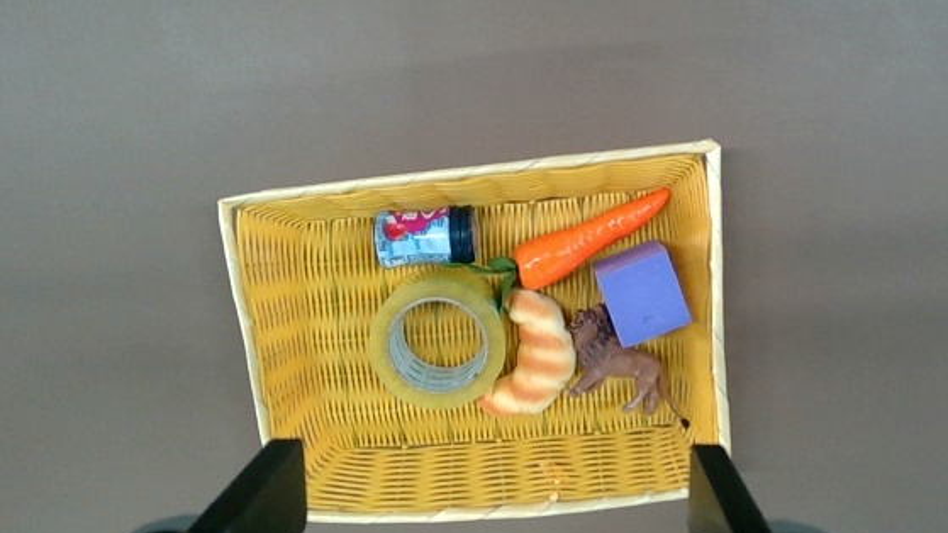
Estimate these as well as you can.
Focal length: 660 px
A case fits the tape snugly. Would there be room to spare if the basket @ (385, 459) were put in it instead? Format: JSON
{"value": "no"}
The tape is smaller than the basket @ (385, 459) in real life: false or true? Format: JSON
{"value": "true"}
